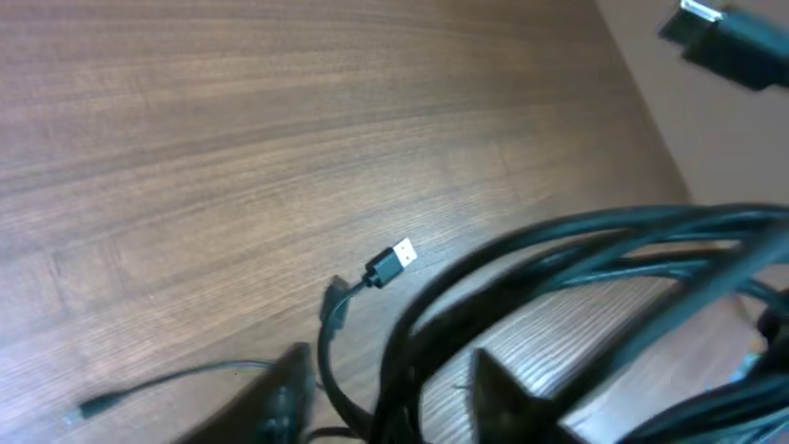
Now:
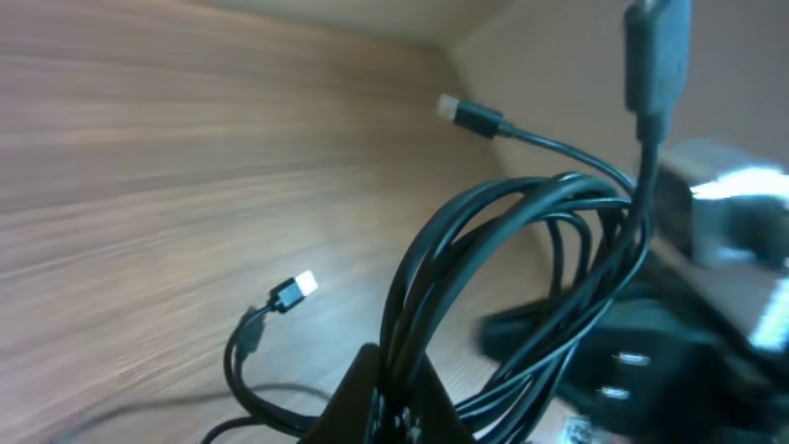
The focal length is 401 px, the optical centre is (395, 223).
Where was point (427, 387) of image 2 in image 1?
on the gripper
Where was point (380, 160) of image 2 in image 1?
[503, 105]
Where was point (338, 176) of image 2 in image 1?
[458, 123]
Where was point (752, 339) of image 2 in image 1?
out of view
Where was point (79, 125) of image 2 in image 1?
[219, 74]
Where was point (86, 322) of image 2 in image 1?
[229, 254]
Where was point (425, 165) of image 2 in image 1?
[555, 111]
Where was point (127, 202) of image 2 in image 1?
[260, 147]
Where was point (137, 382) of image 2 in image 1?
[271, 313]
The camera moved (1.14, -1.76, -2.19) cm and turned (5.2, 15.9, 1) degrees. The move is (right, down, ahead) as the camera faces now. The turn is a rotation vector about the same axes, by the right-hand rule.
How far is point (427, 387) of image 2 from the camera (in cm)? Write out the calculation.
Same point in image 1: it moves with the camera, so can't triangulate
Depth: about 7.1 cm
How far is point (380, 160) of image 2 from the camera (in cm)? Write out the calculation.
Same point in image 1: (503, 105)
Lens distortion: small
With the camera's turn undone = (503, 105) rotated by (-5.2, -15.9, -1) degrees = (386, 146)
Disparity in y = 146 - 160 = -14 px
Pixels from centre = 146 - 223 = -77 px
Depth = (focal length * move down - pixels from centre * move ahead) / disparity = (401 * (-1.76) - (-77) * (-2.19)) / (-14) = (-705.76 - 168.63) / (-14) = -874.39 / (-14) = 62.5 cm
